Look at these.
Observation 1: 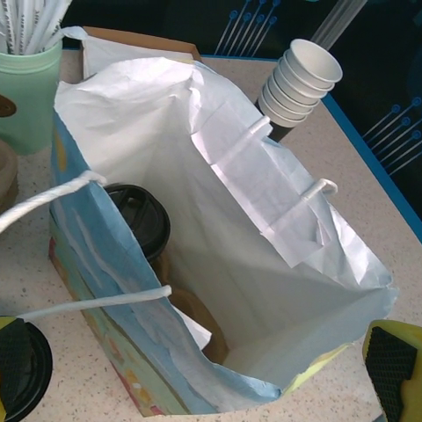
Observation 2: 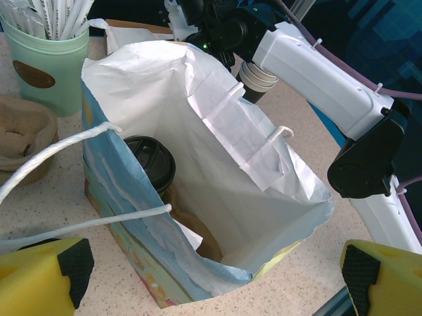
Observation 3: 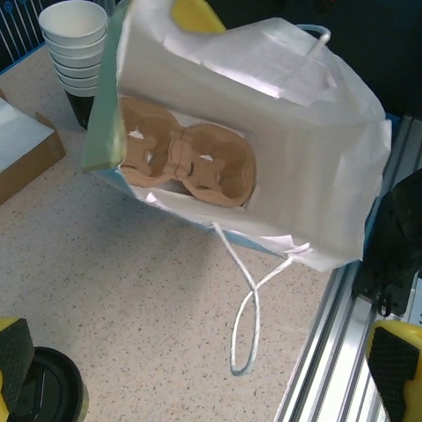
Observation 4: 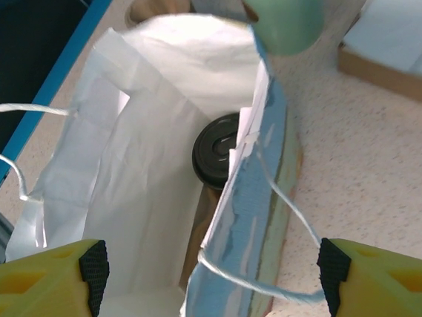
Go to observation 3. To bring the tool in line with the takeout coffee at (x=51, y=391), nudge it left.
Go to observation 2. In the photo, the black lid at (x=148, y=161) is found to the left of the gripper.
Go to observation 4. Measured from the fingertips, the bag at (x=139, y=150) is 19.9 centimetres away.
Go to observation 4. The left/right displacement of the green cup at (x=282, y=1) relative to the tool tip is 8.7 centimetres to the right.
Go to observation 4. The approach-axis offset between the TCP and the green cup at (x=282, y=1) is 32.3 centimetres.
